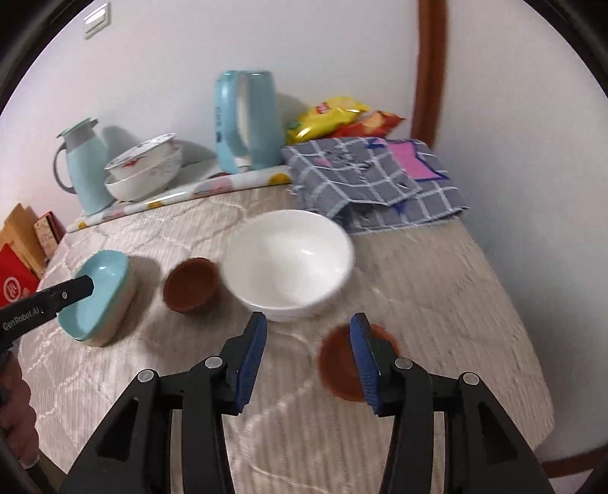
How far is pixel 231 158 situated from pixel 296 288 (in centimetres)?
29.3

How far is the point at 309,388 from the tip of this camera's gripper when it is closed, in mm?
98

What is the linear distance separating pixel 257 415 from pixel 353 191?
0.280 m

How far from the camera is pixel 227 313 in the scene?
239 mm

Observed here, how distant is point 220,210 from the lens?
362mm

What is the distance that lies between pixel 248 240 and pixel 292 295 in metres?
0.074

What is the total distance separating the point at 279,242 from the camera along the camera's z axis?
0.851 feet

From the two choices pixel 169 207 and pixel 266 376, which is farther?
pixel 169 207

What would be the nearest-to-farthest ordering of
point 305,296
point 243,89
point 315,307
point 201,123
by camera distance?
point 315,307, point 305,296, point 243,89, point 201,123

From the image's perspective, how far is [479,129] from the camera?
332 millimetres

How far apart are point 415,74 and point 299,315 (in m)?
0.634

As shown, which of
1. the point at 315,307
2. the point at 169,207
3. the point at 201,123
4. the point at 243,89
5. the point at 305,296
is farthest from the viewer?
the point at 201,123

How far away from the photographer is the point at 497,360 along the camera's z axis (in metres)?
0.182

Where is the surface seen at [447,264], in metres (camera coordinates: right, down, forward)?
(0.186, 0.007, 0.277)

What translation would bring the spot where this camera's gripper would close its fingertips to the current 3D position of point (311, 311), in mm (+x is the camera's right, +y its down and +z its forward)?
(1, 7, 62)

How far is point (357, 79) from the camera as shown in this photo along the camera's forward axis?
43.0 centimetres

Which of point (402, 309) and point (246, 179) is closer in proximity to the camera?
point (402, 309)

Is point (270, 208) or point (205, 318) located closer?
point (205, 318)

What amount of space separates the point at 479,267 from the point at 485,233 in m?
0.195

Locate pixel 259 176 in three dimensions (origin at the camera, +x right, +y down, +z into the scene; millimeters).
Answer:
(-86, -144, 380)

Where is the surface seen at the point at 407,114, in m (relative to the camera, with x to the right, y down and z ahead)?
(0.268, -0.393, 0.503)

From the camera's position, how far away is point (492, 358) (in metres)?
0.185

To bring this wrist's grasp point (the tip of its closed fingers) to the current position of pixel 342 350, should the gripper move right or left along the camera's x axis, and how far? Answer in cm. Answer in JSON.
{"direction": "right", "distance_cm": 2.9}

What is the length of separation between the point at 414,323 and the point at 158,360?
0.921ft

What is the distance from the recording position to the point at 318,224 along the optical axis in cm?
24.8

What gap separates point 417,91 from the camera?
0.438 m

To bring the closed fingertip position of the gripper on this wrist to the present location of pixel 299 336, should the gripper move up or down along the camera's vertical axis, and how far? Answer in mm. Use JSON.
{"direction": "down", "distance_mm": 40}
